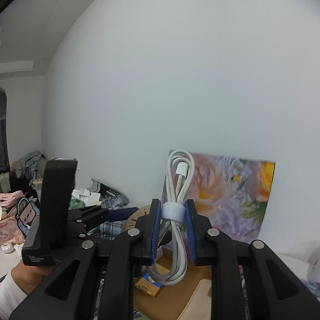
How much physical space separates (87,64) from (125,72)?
48.5 cm

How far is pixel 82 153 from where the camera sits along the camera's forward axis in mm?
916

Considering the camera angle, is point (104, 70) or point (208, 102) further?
point (104, 70)

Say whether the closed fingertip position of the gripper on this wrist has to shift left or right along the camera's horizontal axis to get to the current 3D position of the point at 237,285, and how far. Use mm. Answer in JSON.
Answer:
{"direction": "right", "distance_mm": 19}

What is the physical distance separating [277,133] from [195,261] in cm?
36.9

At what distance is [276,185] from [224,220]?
166 millimetres

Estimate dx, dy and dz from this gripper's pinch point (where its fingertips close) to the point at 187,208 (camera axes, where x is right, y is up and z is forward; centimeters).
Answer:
(1.0, 0.4, -2.1)

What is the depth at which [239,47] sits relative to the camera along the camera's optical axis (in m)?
0.291

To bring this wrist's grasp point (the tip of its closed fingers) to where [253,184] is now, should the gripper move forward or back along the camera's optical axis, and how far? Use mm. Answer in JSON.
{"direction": "forward", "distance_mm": 164}

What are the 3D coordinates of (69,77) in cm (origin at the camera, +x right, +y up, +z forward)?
(-78.8, 70.2, 98.4)

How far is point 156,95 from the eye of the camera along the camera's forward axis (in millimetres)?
486

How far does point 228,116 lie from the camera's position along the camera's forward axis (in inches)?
14.07

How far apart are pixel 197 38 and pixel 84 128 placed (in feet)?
2.595

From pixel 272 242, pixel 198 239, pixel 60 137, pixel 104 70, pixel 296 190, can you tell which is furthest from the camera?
pixel 60 137

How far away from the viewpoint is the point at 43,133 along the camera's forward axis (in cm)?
187.4

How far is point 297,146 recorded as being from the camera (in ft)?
0.838

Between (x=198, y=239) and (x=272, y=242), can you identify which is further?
(x=272, y=242)

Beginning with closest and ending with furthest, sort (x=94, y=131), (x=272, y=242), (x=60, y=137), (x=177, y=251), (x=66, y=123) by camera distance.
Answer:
1. (x=177, y=251)
2. (x=272, y=242)
3. (x=94, y=131)
4. (x=66, y=123)
5. (x=60, y=137)

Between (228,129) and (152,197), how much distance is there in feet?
1.240

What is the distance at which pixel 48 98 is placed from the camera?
59.78 inches

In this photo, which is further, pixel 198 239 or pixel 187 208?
pixel 187 208

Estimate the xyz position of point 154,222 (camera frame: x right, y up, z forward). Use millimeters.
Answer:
(-4, -39, 88)

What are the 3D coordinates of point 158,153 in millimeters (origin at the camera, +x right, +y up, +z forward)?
(-6, 24, 521)

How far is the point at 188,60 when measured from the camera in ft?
1.286

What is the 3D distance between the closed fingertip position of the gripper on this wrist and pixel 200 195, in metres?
0.271

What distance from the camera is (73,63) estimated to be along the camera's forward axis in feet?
3.033

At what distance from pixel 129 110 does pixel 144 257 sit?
58.4 centimetres
